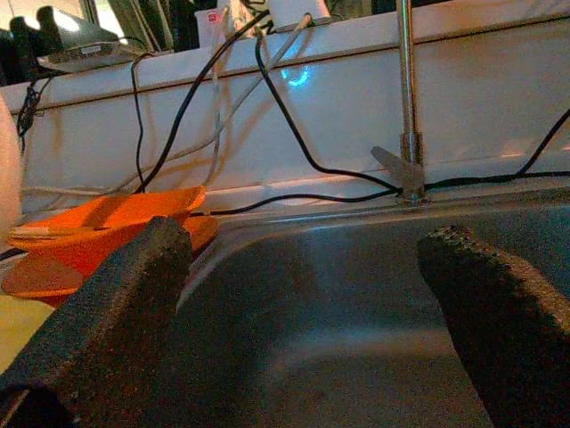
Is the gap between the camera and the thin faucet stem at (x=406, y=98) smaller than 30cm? No
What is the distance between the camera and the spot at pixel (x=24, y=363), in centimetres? About 5.4cm.
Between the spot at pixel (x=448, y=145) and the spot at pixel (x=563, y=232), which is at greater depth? Probably the spot at pixel (x=448, y=145).
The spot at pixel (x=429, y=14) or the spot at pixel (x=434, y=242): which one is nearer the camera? The spot at pixel (x=434, y=242) is closer.
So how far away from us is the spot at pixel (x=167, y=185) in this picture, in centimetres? Estimated at 55.3cm.
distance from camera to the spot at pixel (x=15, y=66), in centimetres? About 59.5cm from the camera.
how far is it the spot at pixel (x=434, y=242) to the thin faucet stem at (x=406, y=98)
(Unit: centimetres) roughly 38.0cm
